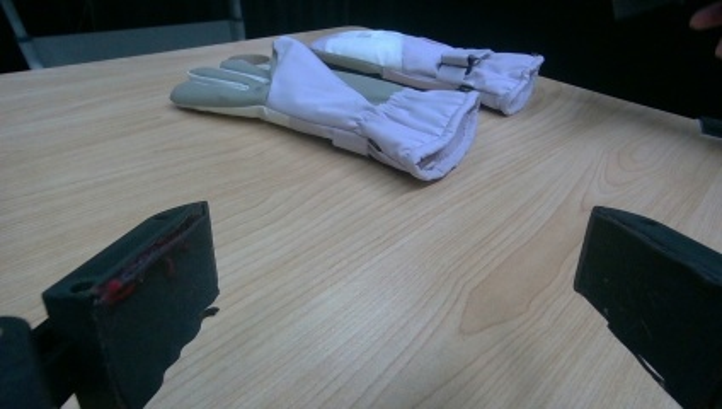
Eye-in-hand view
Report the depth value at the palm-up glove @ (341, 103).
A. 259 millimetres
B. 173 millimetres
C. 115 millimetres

A

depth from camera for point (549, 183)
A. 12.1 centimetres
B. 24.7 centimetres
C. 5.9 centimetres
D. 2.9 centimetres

B

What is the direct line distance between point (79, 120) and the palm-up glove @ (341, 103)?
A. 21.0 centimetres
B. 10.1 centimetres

A

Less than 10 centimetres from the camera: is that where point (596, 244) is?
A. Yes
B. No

A

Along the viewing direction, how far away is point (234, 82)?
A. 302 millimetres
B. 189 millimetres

A

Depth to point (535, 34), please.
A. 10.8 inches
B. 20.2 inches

B

